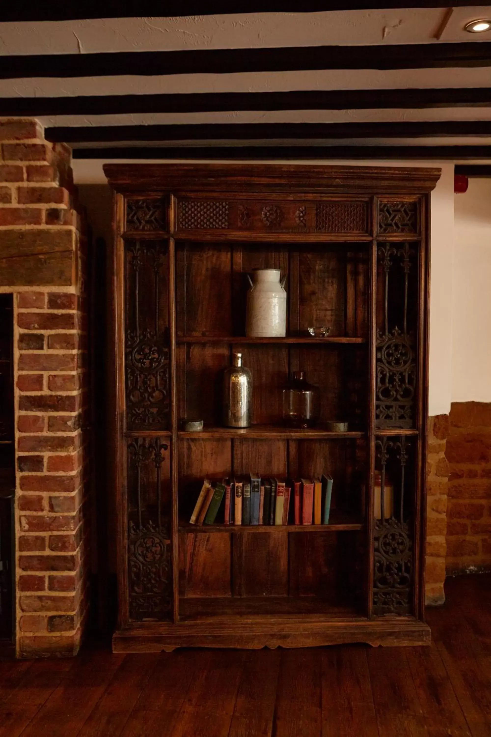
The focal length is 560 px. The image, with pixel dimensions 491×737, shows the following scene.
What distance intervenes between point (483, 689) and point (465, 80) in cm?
246

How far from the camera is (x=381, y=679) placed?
241 centimetres

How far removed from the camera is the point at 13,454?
8.73 ft

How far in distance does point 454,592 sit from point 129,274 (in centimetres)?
253

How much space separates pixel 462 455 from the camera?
3.42 m

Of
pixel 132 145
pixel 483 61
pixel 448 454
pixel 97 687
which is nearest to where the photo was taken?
pixel 483 61

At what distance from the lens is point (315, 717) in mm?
2176

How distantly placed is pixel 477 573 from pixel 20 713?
8.63 feet

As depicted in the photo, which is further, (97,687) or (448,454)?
(448,454)

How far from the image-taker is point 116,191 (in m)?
2.55

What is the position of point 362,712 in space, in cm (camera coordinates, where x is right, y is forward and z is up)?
(46, 221, -135)

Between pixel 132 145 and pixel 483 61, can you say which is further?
pixel 132 145

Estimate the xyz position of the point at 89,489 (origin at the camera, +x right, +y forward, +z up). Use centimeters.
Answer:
(-80, 290, -63)

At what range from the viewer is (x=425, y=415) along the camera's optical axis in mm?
2648

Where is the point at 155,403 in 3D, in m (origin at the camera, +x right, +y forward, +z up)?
(-0.42, 2.63, -0.16)

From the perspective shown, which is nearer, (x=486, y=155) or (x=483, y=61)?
(x=483, y=61)

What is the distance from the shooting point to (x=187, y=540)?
295 centimetres

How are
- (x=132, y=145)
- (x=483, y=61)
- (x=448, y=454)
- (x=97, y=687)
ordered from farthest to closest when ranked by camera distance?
1. (x=448, y=454)
2. (x=132, y=145)
3. (x=97, y=687)
4. (x=483, y=61)

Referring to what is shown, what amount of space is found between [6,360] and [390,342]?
1.81 metres

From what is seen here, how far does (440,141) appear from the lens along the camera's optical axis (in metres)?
2.77

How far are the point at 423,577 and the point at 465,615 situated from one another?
0.52m

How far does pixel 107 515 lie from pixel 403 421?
164cm

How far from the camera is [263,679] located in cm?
242
